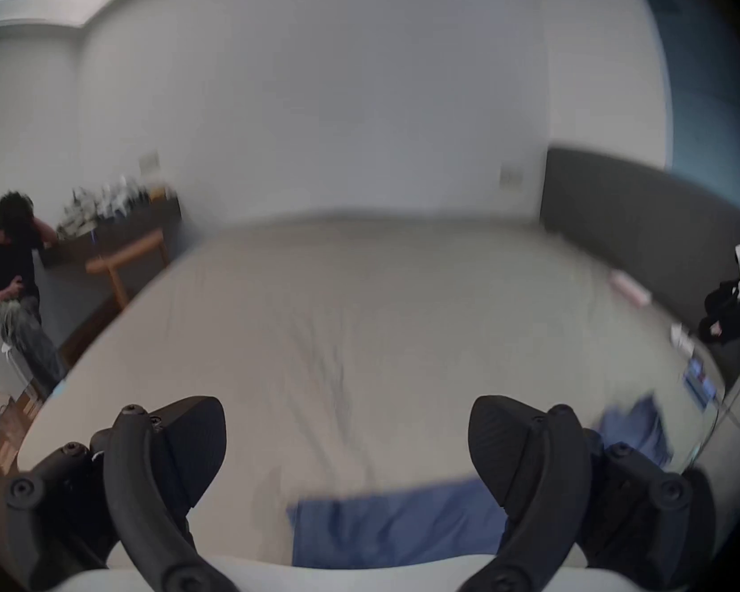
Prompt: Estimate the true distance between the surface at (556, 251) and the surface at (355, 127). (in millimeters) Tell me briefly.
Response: The surface at (556, 251) and the surface at (355, 127) sit about 1290 millimeters from each other.

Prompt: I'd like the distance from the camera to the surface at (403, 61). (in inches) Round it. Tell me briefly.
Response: The camera is separated from the surface at (403, 61) by 36 inches.

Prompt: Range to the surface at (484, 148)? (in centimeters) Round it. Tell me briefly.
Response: Relative to the camera, the surface at (484, 148) sits at a depth of 117 centimeters.

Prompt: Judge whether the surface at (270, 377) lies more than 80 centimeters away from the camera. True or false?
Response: false

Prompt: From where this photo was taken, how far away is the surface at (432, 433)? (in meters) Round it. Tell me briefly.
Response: The surface at (432, 433) is at a depth of 0.39 meters.

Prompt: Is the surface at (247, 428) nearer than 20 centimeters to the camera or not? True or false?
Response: false

